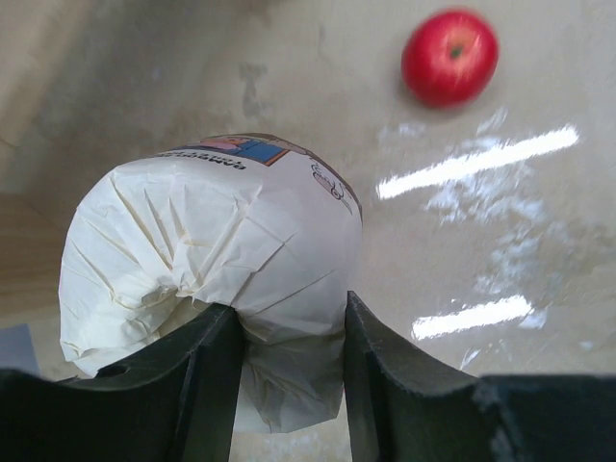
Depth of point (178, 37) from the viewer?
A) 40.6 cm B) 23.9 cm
A)
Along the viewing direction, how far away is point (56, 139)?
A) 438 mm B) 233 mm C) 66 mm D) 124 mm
A)
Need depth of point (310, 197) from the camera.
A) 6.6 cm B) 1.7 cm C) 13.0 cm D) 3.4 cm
C)
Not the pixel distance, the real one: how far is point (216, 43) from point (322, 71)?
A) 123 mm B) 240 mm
A)
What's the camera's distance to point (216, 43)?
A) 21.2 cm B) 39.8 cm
B)
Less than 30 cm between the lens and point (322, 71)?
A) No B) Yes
A)
